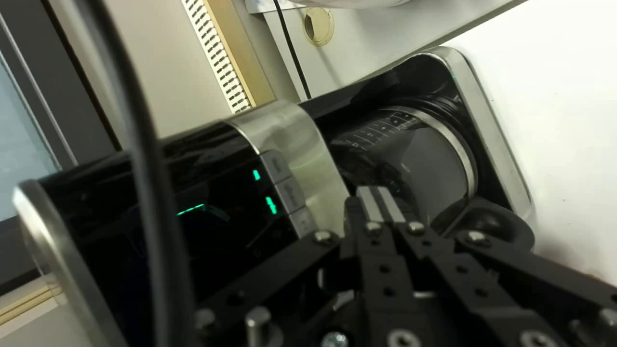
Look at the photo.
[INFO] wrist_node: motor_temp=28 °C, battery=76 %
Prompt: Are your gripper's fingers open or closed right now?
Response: My gripper's fingers look closed, with their tips together.

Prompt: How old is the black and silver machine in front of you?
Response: I can't tell how old the machine is from a photo.

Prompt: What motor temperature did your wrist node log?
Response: My wrist node logged a motor temperature of 28 °C.

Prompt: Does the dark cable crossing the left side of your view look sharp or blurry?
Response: Blurry

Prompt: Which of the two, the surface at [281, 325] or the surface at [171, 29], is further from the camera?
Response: the surface at [171, 29]

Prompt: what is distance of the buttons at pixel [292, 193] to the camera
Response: 0.170 m

